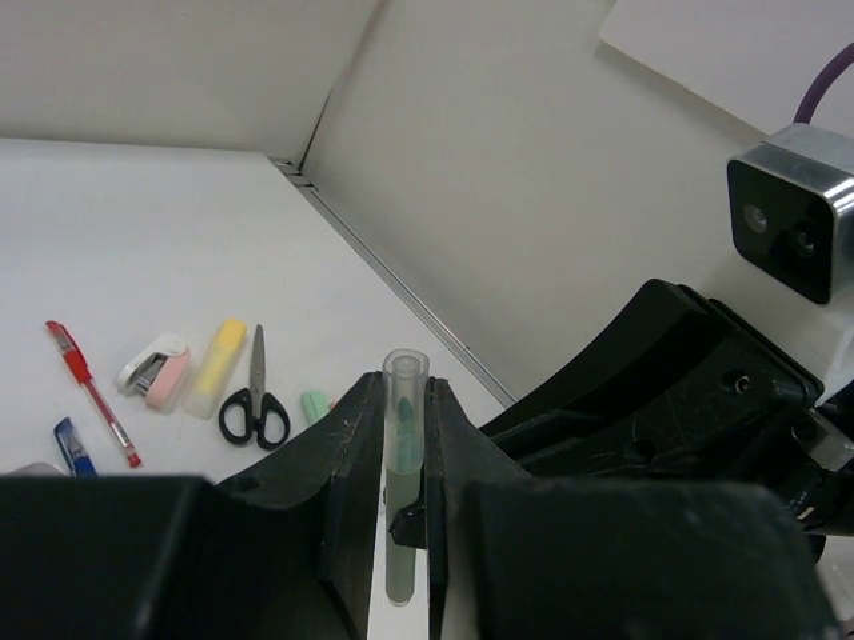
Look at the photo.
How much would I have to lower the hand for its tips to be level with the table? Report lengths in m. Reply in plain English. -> The tool tip's height over the table is 0.294 m.
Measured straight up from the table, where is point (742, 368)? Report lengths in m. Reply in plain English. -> Point (742, 368) is 0.350 m above the table.
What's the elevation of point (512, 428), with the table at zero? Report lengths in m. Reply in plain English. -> Relative to the table, the height of point (512, 428) is 0.289 m.
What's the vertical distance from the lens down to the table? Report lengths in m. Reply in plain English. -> The lens's height over the table is 0.388 m.
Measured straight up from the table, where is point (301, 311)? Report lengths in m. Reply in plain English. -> Measured up from the table, point (301, 311) is at 0.000 m.
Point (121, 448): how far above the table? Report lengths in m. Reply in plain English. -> Measured up from the table, point (121, 448) is at 0.000 m.
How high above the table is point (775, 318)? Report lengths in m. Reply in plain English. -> Relative to the table, the height of point (775, 318) is 0.362 m.
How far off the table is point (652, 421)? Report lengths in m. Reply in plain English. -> Point (652, 421) is 0.322 m above the table.
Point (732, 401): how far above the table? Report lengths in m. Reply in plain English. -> Relative to the table, the height of point (732, 401) is 0.343 m.
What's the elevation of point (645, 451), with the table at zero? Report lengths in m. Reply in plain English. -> Relative to the table, the height of point (645, 451) is 0.315 m.
